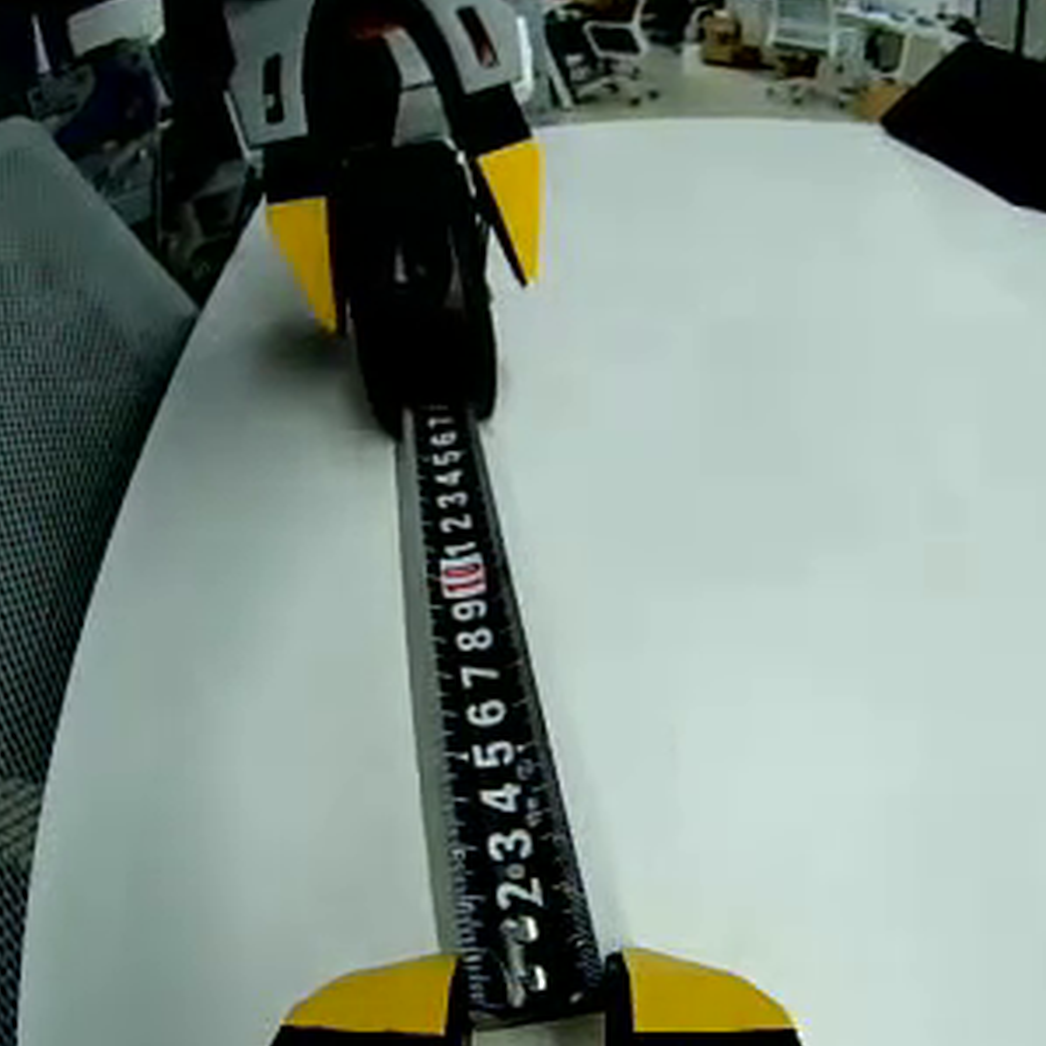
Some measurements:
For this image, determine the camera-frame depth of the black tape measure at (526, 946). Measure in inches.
I'd estimate 4.5 in.
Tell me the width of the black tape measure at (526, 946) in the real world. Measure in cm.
Probably around 2.5 cm.
